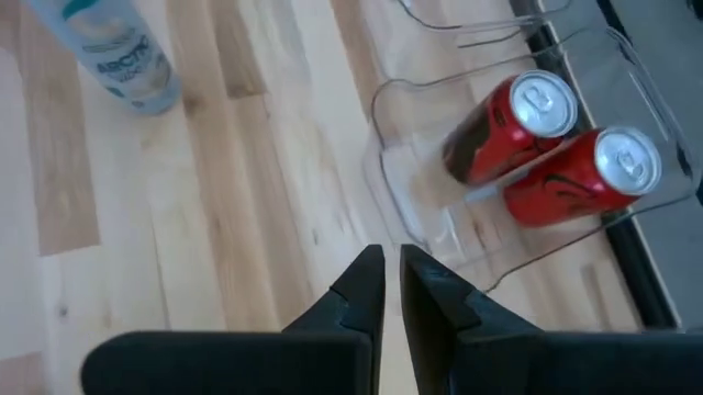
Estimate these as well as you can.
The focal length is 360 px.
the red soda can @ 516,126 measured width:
0.060m
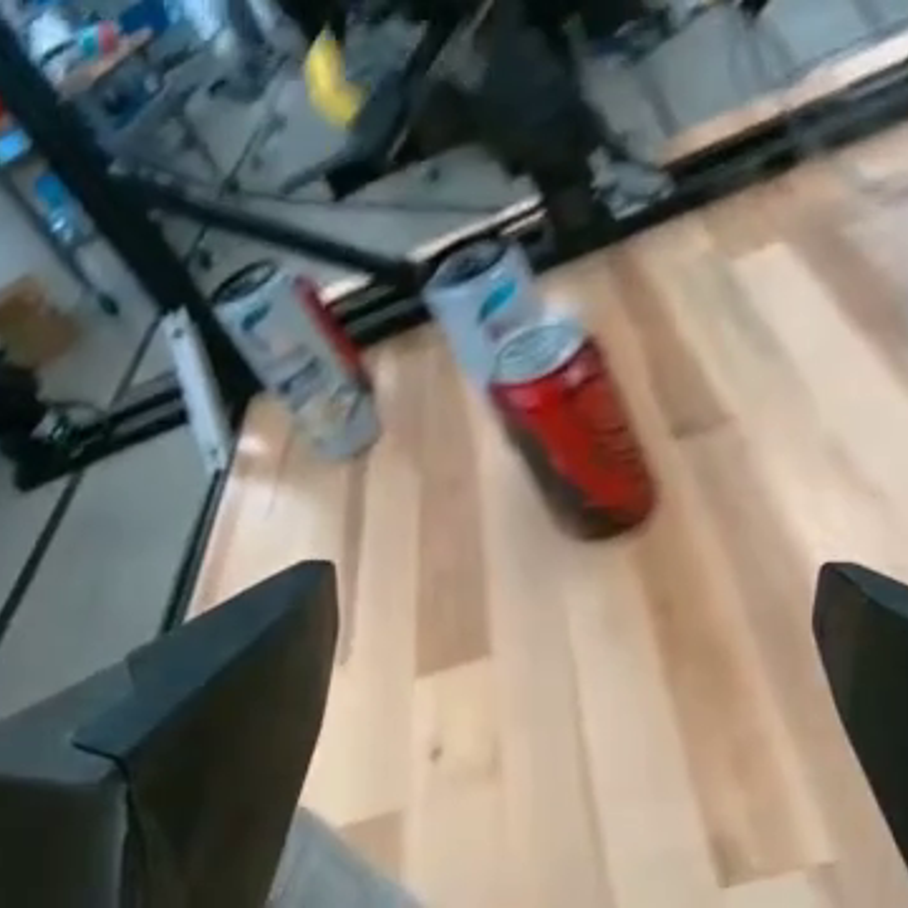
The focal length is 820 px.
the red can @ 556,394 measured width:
0.059m
